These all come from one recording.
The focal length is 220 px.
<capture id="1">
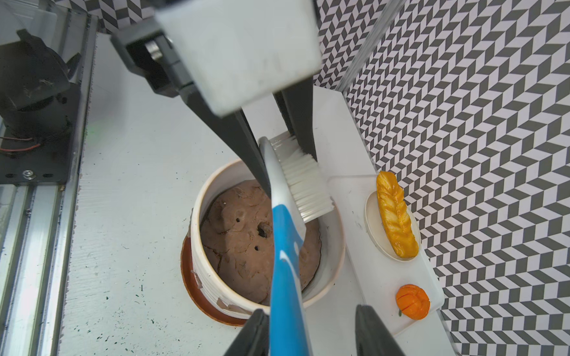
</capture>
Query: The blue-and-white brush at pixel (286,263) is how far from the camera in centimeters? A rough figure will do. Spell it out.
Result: Nine centimetres
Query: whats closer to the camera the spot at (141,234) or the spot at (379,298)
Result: The spot at (141,234)
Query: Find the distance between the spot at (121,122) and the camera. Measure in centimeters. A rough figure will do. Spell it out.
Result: Forty-five centimetres
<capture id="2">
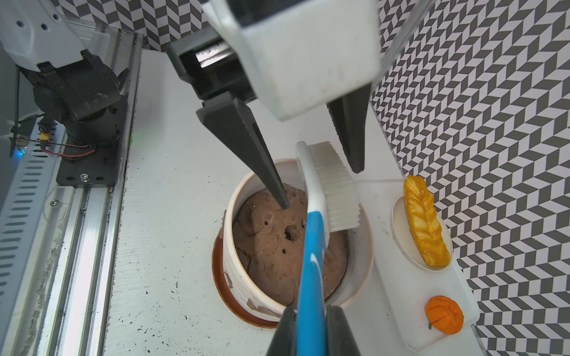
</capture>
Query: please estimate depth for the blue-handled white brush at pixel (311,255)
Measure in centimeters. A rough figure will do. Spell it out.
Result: Nine centimetres
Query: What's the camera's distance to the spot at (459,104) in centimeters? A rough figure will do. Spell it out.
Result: Fifty-two centimetres
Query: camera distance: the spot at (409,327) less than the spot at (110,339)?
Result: No
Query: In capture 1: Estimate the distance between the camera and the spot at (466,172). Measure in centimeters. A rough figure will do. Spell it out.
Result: Forty-eight centimetres
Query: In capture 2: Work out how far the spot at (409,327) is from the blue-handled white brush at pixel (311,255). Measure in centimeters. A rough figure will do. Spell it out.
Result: Fifty-one centimetres
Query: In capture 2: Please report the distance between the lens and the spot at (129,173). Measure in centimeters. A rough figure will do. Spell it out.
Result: Forty-one centimetres
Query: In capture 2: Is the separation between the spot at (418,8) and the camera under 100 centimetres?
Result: Yes
